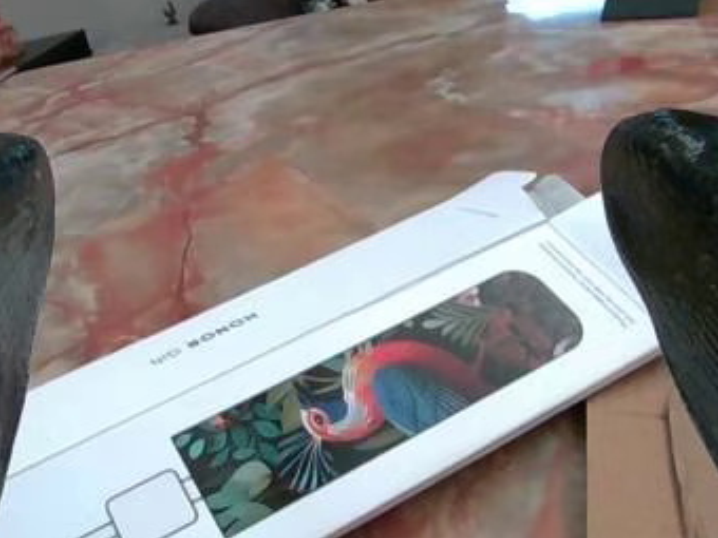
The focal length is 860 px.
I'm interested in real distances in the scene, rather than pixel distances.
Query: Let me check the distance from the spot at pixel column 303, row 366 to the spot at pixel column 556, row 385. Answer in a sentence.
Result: My estimate is 76 mm.
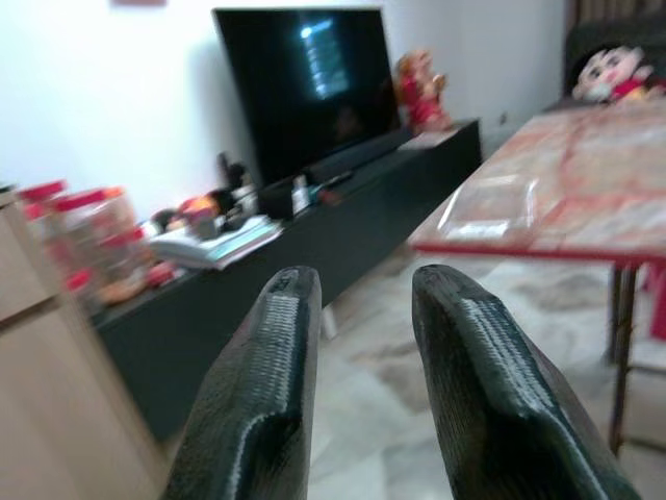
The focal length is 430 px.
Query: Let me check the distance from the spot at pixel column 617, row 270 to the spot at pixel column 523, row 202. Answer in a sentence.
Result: My estimate is 751 mm.
